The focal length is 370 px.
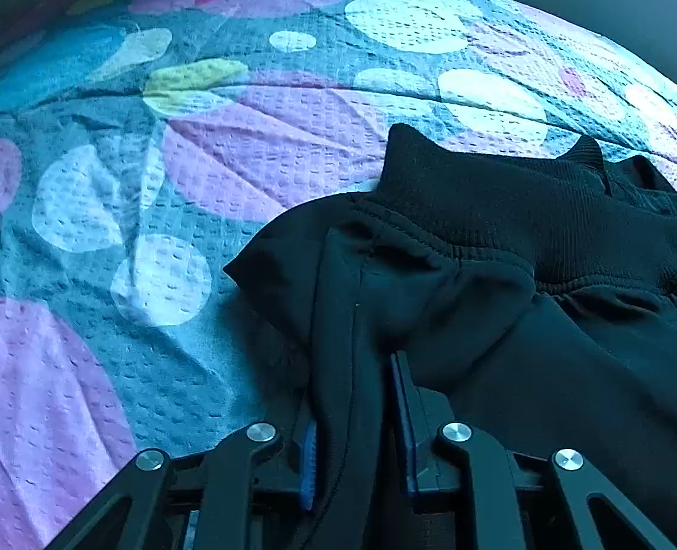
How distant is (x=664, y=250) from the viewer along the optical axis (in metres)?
0.17

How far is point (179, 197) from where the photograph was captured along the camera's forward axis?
175 millimetres

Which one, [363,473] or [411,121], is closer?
[363,473]

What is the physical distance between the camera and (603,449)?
102 millimetres

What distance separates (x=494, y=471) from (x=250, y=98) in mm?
234

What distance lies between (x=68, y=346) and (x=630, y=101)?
529mm

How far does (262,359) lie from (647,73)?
0.64 metres

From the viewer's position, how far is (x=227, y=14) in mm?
272

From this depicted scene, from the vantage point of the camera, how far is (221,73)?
0.22 meters

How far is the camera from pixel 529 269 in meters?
0.14

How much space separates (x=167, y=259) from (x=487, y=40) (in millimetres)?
341

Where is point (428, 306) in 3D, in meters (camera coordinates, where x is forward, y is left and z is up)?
(0.130, -0.032, -0.011)

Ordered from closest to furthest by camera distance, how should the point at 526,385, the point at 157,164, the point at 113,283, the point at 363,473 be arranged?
the point at 363,473
the point at 526,385
the point at 113,283
the point at 157,164

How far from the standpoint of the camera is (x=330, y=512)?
3.39 inches

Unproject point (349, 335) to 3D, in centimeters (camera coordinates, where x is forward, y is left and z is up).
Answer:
(11.7, -0.3, -1.9)

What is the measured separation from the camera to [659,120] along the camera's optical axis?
28.6cm

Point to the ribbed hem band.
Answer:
(510,221)

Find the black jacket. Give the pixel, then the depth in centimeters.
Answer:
(570, 340), 12.5 centimeters

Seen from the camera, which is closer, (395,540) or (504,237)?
(395,540)
